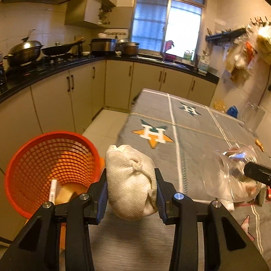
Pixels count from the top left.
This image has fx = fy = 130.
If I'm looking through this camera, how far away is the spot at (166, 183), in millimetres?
approximately 93 millimetres
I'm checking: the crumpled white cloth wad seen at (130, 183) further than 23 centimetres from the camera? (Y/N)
N
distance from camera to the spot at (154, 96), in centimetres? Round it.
approximately 53 centimetres
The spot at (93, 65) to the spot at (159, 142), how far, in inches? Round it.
approximately 49 inches
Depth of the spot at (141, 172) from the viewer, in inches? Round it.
approximately 4 inches
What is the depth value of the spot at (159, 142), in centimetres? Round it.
approximately 30 centimetres
